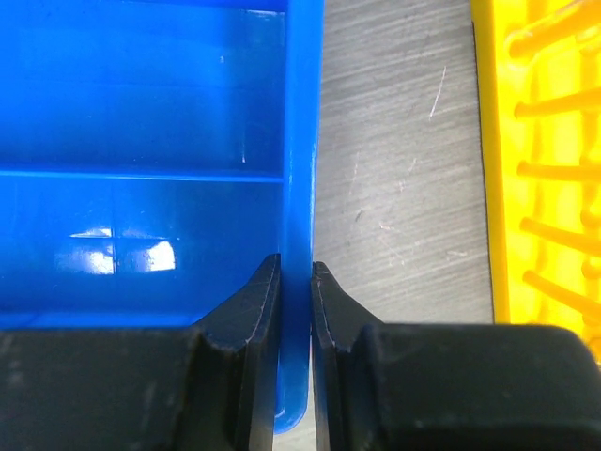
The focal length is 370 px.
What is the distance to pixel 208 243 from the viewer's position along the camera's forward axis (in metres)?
0.210

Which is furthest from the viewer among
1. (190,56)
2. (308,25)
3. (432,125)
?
(432,125)

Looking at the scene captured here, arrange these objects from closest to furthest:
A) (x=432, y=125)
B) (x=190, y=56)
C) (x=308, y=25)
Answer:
(x=308, y=25) < (x=190, y=56) < (x=432, y=125)

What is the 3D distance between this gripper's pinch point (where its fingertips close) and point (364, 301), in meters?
0.089

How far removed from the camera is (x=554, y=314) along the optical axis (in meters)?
0.218

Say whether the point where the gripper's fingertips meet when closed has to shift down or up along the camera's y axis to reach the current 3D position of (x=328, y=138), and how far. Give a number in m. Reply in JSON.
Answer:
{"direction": "up", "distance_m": 0.066}

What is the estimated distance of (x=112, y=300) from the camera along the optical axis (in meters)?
0.213

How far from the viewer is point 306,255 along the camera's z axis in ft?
0.419

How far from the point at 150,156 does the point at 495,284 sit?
217 millimetres

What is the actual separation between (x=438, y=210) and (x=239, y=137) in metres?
0.122

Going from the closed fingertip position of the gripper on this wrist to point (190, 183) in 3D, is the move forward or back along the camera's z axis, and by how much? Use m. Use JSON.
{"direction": "forward", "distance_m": 0.053}

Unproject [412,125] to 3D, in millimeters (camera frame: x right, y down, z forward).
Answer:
(63, -56, 208)

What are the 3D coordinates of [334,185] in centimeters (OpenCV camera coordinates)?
(1.9, -2.2, 20.9)

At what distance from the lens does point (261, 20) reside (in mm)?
184

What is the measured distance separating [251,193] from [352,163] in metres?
0.059

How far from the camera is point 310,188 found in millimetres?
124

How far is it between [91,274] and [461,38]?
0.249 meters

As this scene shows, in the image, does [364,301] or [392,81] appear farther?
[364,301]

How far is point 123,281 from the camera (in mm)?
213

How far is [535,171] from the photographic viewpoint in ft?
0.634

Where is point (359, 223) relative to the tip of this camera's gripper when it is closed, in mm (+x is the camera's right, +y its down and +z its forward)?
(36, -19, 65)

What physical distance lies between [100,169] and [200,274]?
78 millimetres

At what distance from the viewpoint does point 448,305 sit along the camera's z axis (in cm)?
22.9

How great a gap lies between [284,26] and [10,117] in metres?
0.151

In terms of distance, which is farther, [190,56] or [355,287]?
[355,287]

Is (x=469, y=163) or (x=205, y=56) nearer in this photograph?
(x=205, y=56)

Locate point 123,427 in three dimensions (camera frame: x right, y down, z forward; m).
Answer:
(-0.014, 0.016, 0.029)
